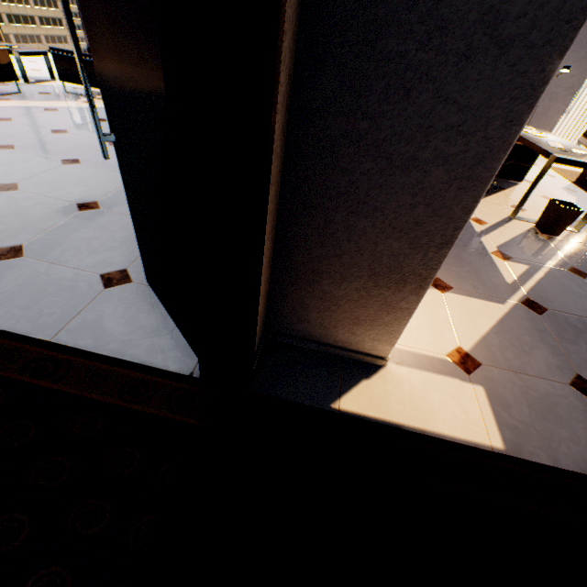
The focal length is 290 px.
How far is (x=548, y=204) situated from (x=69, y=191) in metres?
5.03

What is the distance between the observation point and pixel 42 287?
1.75 meters

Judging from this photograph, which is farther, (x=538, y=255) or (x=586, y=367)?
(x=538, y=255)

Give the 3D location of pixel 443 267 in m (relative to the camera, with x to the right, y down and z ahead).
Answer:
(1.32, -0.23, 2.58)

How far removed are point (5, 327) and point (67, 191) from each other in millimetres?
1649

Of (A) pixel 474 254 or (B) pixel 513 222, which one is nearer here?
(A) pixel 474 254

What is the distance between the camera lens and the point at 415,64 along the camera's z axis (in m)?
0.83

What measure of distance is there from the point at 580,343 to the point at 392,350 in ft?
4.80

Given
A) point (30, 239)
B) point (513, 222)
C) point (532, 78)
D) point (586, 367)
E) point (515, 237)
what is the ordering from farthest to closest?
point (513, 222) → point (515, 237) → point (30, 239) → point (586, 367) → point (532, 78)

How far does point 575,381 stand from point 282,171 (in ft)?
7.08

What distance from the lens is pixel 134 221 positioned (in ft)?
5.17

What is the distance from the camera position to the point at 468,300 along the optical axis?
89.3 inches

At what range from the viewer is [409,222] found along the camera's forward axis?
1.13 m

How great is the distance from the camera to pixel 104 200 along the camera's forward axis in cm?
260

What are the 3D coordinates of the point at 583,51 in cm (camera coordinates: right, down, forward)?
(564, -470, 571)

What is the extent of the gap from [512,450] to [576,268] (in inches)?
99.8

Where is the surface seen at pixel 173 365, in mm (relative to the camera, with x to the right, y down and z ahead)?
(-610, 367, 1495)

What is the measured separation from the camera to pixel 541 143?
12.0 feet

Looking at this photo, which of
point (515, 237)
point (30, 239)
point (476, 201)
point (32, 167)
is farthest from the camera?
point (515, 237)

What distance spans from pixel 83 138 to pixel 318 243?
400 centimetres

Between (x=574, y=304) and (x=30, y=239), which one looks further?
(x=574, y=304)

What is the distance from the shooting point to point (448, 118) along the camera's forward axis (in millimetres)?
901

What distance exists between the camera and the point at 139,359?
4.90 feet
